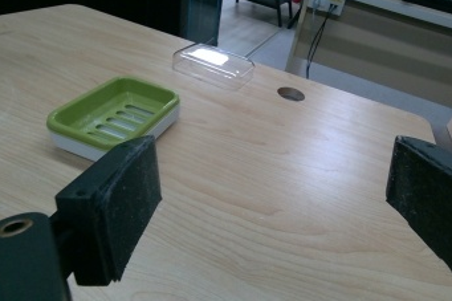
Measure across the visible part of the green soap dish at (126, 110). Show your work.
Actual size ≈ 14.2 cm
Edges: (52, 138), (175, 93)
Size in pixels = √((175 − 52)² + (138 − 93)²) = 131 px
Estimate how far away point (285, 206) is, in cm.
30.4
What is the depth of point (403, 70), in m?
1.436
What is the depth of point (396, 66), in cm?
143.7
